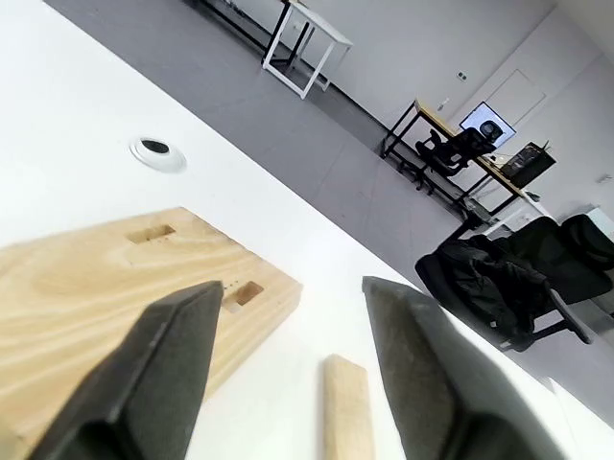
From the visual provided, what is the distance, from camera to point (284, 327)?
0.808ft

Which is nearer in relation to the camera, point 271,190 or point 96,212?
point 96,212

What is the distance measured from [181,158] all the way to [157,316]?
30.3 cm

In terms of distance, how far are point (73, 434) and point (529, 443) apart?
72 millimetres

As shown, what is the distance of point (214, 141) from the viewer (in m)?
0.385

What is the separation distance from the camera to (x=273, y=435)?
0.192 metres

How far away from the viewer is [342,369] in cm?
23.7

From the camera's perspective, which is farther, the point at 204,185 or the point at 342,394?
the point at 204,185

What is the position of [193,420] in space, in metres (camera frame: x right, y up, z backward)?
(-0.030, -0.046, -0.079)

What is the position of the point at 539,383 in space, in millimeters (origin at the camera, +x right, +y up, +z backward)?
(363, -208, -448)

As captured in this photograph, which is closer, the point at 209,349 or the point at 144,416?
the point at 144,416

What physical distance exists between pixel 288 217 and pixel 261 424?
236 mm

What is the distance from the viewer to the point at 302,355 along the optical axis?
23.9cm

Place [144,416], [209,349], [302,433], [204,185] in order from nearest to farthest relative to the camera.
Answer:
1. [144,416]
2. [209,349]
3. [302,433]
4. [204,185]

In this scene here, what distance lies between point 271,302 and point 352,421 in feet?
0.343

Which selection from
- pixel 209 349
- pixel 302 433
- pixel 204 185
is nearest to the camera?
pixel 209 349

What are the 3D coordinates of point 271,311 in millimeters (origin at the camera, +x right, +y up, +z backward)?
(-26, -49, -226)

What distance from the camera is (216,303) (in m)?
0.095

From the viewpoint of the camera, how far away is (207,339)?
8.9cm

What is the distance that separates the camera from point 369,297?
0.099m

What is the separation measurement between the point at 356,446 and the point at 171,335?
0.193 meters

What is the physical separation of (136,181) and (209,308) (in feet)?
0.777

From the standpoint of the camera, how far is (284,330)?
24.4cm
